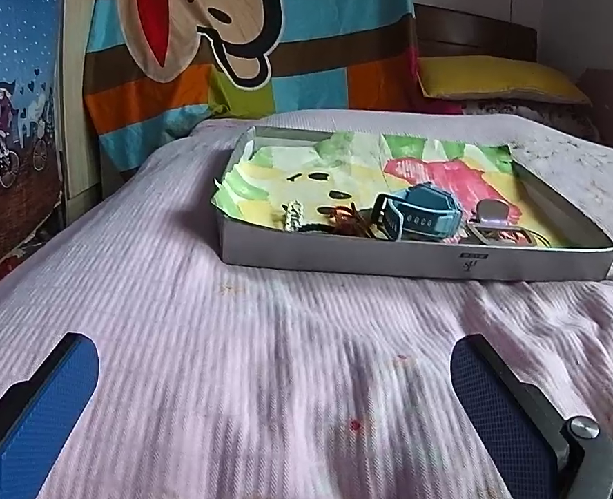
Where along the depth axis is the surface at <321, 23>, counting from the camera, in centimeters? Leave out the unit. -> 151.0
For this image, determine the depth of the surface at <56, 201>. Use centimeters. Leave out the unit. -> 120.7
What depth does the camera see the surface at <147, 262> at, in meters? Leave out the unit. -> 0.251
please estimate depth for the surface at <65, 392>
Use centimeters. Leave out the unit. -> 8.4
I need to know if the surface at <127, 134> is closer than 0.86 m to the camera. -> Nope
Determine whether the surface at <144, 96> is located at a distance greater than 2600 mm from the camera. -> Nope
